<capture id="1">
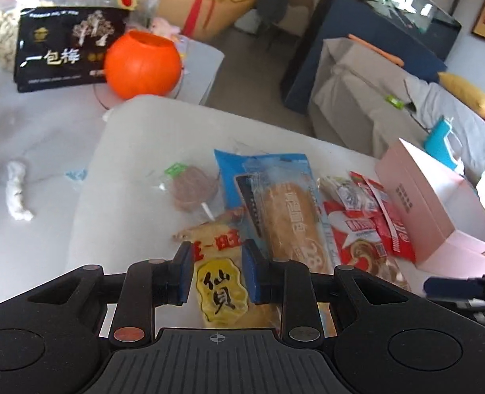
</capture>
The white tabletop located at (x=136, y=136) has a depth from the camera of 277 millimetres.
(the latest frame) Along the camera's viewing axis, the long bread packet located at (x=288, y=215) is 186 millimetres out.
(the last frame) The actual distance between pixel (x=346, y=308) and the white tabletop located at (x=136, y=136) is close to 257 millimetres.
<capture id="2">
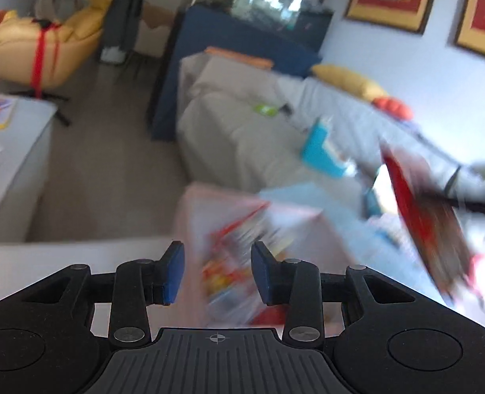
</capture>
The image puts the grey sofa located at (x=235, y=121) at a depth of 1198 millimetres.
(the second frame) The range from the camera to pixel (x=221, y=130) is 1181 millimetres.
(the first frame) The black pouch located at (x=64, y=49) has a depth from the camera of 440 millimetres.
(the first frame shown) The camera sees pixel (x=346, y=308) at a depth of 79 millimetres.
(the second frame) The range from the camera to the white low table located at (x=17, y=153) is 540 millimetres.
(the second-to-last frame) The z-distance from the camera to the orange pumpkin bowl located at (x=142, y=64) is 465 millimetres.
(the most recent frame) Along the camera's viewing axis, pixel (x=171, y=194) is 1429 millimetres out.
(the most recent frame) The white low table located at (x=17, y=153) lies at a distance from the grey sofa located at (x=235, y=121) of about 850 millimetres.
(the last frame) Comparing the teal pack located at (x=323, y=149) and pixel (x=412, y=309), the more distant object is the teal pack located at (x=323, y=149).
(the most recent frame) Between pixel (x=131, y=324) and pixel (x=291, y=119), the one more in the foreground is pixel (x=131, y=324).
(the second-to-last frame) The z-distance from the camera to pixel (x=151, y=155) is 265 millimetres.
